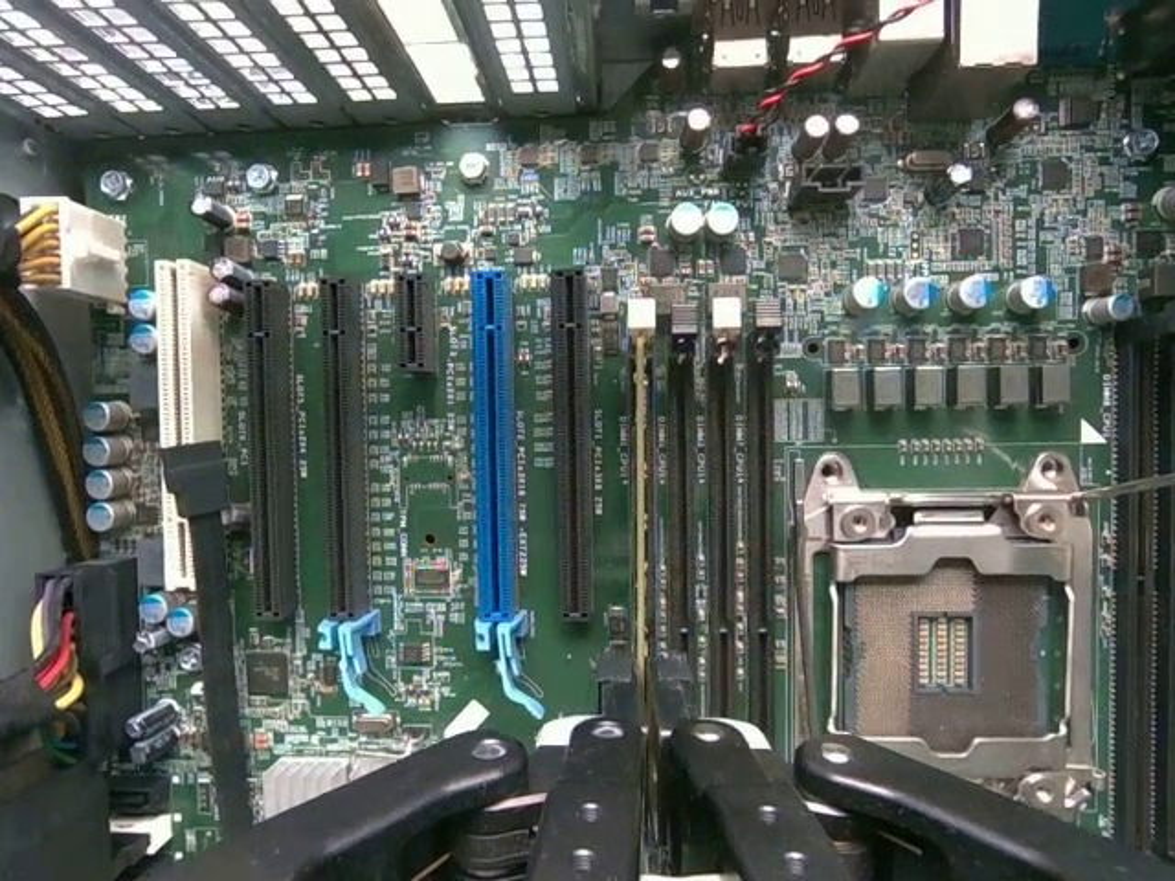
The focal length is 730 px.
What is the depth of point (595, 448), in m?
0.192
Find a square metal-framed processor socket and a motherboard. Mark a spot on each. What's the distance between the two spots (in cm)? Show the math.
Square metal-framed processor socket: at (961, 591), depth ≈ 18.4 cm
Motherboard: at (790, 356), depth ≈ 18.8 cm
Offset in the image plane ≈ 7.4 cm
Depth offset = 18.8 - 18.4 = 0.4 cm
Straight-line distance = sqrt(offset in the image plane^2 + depth offset^2) = sqrt(7.4^2 + 0.4^2) = 7.4 cm
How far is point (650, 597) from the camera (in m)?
0.190
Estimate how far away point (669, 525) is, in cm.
18.9
